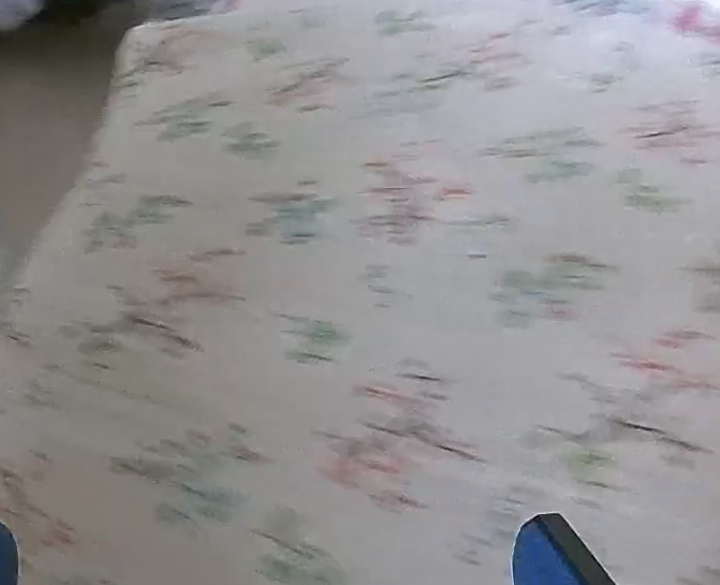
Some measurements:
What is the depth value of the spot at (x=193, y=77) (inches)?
About 15.2 in.
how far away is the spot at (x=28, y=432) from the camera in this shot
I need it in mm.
I'd say 244 mm.
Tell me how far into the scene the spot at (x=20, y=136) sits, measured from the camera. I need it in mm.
Estimated at 966 mm.
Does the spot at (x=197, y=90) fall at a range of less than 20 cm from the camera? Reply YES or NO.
NO
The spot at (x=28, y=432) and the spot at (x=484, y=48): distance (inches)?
Close to 12.2 in.
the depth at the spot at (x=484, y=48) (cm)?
Roughly 36.1 cm from the viewpoint.
